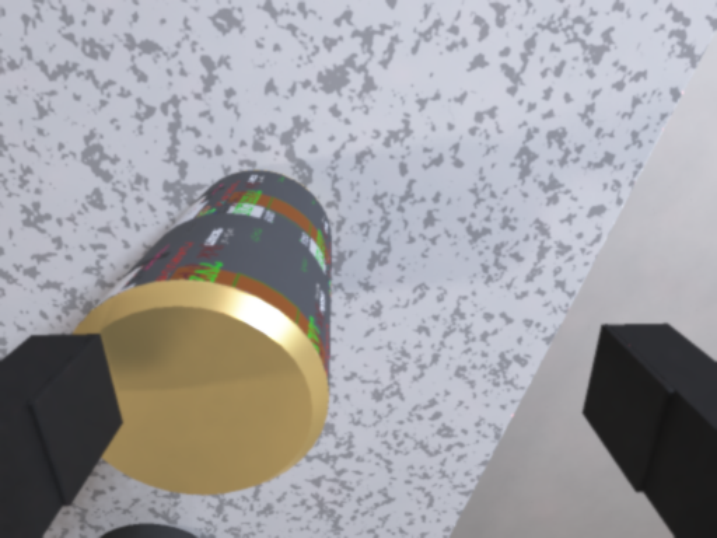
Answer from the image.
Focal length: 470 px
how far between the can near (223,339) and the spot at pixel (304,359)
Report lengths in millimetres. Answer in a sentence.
The Euclidean distance from the can near (223,339) to the spot at pixel (304,359) measures 19 mm.

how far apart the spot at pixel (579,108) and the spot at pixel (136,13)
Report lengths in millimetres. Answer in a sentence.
The spot at pixel (579,108) and the spot at pixel (136,13) are 189 mm apart.

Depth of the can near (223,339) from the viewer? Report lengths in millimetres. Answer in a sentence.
Seen from the camera, the can near (223,339) lies at a depth of 107 mm.

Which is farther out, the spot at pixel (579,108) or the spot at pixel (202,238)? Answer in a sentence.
Between the spot at pixel (579,108) and the spot at pixel (202,238), the object deeper in the scene is the spot at pixel (579,108).

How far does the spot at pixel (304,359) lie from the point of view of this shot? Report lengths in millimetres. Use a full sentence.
The distance from the camera to the spot at pixel (304,359) comes out to 112 mm.

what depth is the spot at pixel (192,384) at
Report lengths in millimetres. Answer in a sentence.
The estimated depth of the spot at pixel (192,384) from the camera is 112 mm.

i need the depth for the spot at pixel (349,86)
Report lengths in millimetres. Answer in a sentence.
Measured from the camera, the spot at pixel (349,86) is 200 mm away.

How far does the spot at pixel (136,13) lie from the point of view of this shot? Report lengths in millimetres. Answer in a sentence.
In this image, the depth of the spot at pixel (136,13) is roughly 186 mm.

